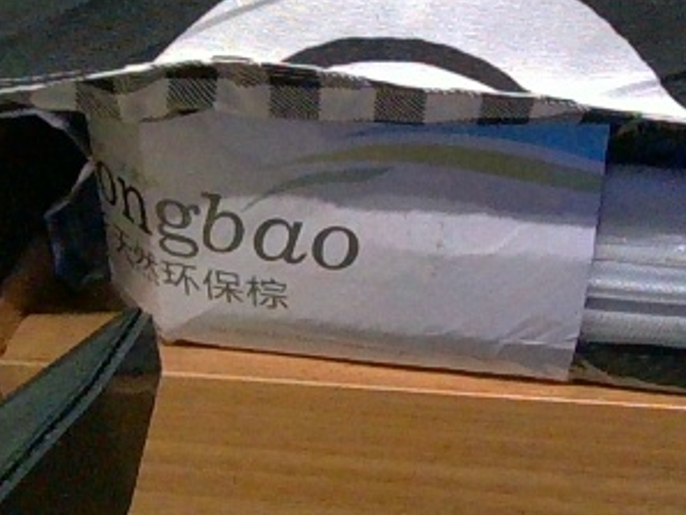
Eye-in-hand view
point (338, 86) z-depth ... 17.5 centimetres
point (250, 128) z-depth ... 19.6 centimetres
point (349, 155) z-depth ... 19.9 centimetres
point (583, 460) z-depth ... 24.2 centimetres
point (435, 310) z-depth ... 22.3 centimetres
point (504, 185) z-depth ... 19.9 centimetres
